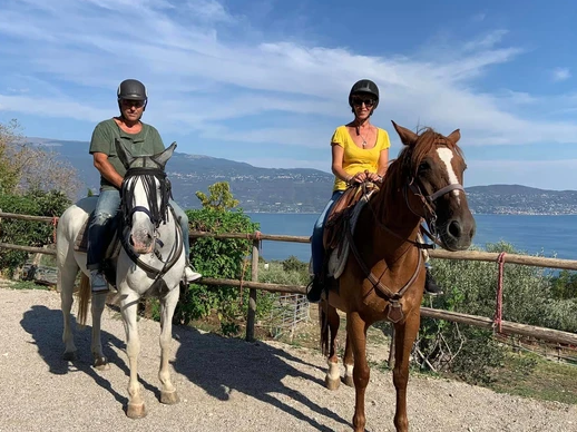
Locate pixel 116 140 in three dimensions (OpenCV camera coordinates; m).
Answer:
(-1.48, -0.65, 3.94)

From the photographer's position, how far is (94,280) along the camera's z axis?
14.4 ft

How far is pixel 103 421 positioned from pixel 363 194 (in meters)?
2.96

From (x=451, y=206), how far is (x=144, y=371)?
13.6 ft

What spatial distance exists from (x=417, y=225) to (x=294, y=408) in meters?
2.43

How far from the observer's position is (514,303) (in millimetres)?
13892

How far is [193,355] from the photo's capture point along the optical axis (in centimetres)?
585

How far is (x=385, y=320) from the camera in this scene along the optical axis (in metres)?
3.51

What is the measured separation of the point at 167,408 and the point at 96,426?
650 millimetres

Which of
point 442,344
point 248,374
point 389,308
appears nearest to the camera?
point 389,308

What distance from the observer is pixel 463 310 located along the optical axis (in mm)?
11822

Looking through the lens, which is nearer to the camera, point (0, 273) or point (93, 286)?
point (93, 286)

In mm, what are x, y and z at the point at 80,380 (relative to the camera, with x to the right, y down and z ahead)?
(-2208, 1750, 4810)

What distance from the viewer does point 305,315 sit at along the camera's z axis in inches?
782

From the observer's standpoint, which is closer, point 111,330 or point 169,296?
point 169,296

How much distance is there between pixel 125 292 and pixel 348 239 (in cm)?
208

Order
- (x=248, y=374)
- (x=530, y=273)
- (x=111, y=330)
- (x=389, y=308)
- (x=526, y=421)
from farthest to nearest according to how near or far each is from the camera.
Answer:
(x=530, y=273), (x=111, y=330), (x=248, y=374), (x=526, y=421), (x=389, y=308)

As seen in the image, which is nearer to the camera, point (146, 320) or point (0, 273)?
point (146, 320)

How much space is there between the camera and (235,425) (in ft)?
12.9

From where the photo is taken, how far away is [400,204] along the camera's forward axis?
2.96m

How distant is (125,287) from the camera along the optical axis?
409cm

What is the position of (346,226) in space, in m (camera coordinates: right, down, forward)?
(0.47, 0.09, 3.60)

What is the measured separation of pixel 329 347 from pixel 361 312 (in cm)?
175
